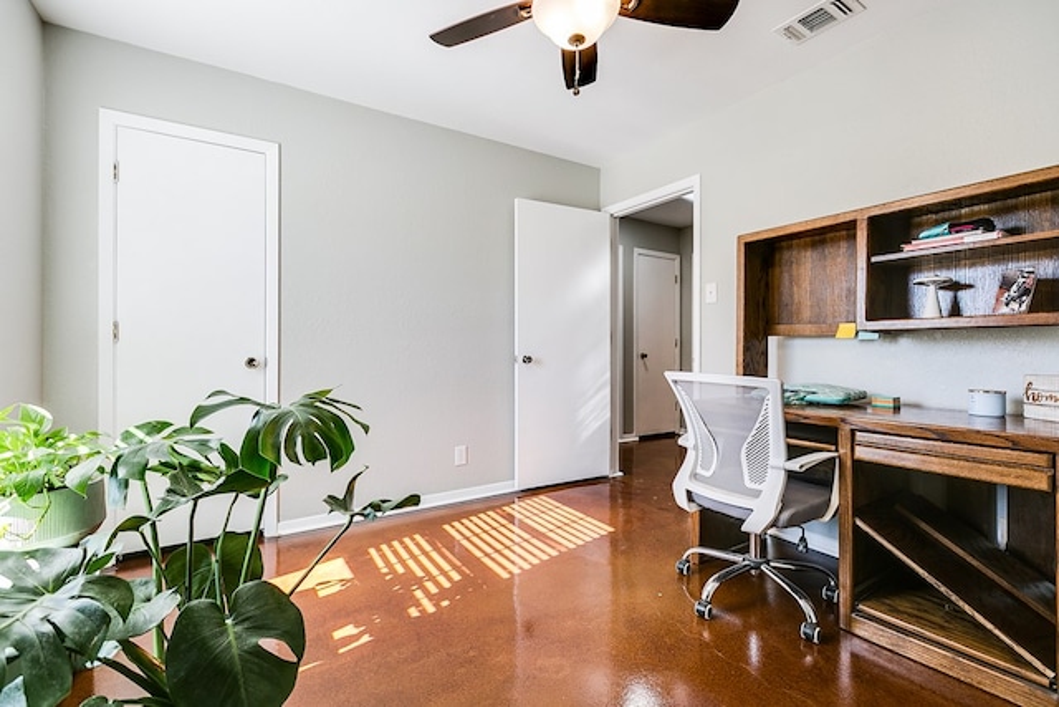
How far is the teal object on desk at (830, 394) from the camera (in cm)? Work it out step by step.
Opposite edges: (783, 393), (868, 395)
Actual size ≈ 38.2 cm
Apparent size = √((868 − 783)² + (395 − 393)²) = 85 px
Focal length ≈ 500 px
Distance = focal length × actual size / apparent size = 500 × 38.2 / 85 = 224.7 cm
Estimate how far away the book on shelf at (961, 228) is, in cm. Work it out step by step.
Opposite edges: (919, 232), (995, 223)
Actual size ≈ 28.7 cm
Apparent size = √((995 − 919)² + (232 − 223)²) = 77 px
Distance = focal length × actual size / apparent size = 500 × 28.7 / 77 = 186.4 cm
